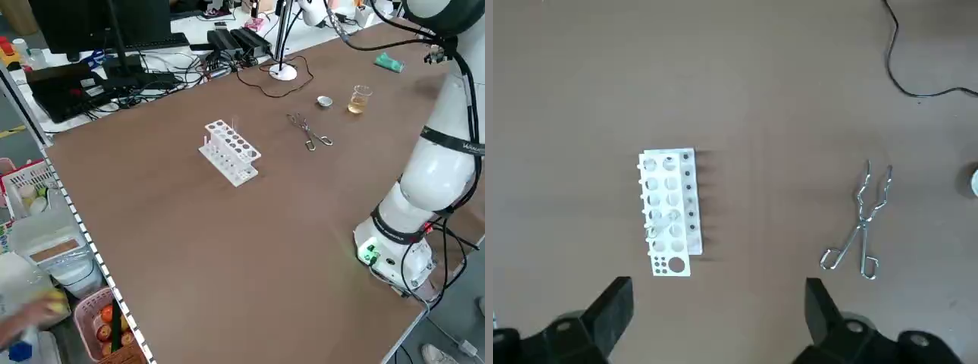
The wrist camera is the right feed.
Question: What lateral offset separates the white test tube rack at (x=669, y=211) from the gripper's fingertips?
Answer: left: 11.3 centimeters

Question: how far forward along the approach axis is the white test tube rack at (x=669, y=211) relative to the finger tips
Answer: 34.3 centimeters

